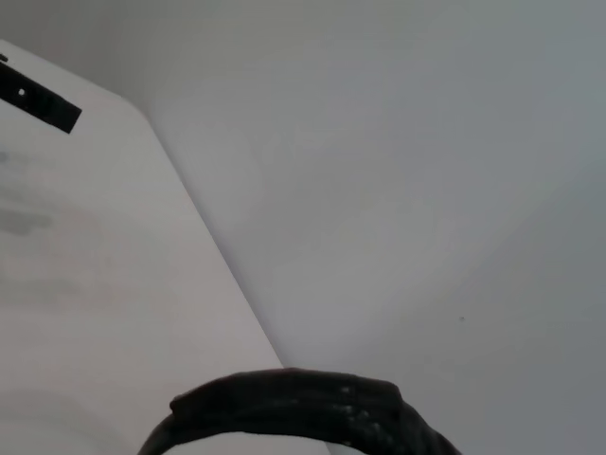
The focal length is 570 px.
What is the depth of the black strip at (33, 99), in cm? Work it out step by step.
Physical span ≈ 1.8 cm
Edge pixels: (27, 112), (41, 86)
Span in the image = √((41 − 27)² + (112 − 86)²) = 30 px
Depth = focal length × physical span / span in the image = 570 × 1.8 / 30 = 34.2 cm
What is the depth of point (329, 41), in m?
0.58
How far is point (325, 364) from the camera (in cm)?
52.4
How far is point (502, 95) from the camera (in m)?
0.47
